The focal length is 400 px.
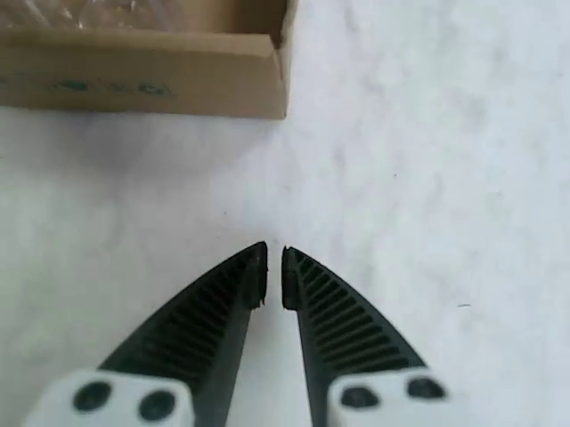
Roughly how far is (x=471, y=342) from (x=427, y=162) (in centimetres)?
7.8

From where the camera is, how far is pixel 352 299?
11.2 cm

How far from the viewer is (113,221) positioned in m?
0.176

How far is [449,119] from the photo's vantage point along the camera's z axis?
0.179 m

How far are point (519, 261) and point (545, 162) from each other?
0.045 meters

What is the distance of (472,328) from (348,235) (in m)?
0.064

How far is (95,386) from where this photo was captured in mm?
77

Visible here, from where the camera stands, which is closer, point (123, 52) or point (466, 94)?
point (123, 52)

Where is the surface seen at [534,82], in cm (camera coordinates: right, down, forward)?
(10.8, -5.9, 17.9)

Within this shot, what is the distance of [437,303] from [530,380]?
0.156 feet

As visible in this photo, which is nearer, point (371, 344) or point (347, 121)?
point (371, 344)

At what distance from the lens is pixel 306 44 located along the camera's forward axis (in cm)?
18.3

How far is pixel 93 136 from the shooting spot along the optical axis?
7.07 inches

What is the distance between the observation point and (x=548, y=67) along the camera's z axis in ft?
0.589

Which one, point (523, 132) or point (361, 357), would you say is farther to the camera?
point (523, 132)

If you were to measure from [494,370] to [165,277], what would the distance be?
0.469 feet

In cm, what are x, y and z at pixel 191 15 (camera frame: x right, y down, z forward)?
(-4.3, -8.4, 17.0)

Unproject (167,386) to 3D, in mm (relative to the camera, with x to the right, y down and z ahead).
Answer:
(-24, 33, 76)

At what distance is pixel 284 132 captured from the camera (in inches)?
7.06

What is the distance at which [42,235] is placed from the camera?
176 mm

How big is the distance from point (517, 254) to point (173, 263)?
0.147 metres
